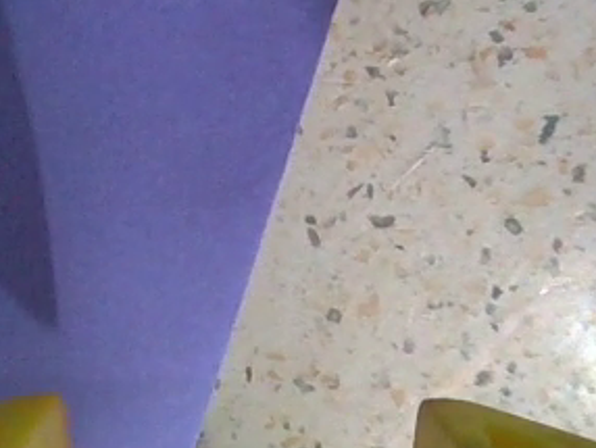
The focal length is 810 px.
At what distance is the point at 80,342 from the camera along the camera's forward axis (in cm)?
11.2

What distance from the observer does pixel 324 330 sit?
131 mm

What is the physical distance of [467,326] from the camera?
13.7 cm

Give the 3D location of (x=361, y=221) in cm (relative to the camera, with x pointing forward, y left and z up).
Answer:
(13.3, -1.0, 0.1)

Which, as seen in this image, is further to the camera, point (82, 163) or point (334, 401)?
point (334, 401)

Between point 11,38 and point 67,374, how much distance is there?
0.047m

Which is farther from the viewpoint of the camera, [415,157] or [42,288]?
[415,157]

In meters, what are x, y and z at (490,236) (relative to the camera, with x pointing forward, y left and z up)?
(0.138, -0.032, -0.002)

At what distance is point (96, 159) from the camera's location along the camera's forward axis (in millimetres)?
108

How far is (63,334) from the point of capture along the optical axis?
0.112m

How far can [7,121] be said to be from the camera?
0.108m

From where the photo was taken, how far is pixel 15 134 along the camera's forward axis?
10.8cm

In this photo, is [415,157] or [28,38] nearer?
[28,38]

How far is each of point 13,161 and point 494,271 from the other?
0.079 m

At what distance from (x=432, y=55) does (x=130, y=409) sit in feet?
0.245

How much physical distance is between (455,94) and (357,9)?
0.072 ft

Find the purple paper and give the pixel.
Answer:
(167, 105)

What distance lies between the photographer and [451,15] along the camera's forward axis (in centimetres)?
13.8
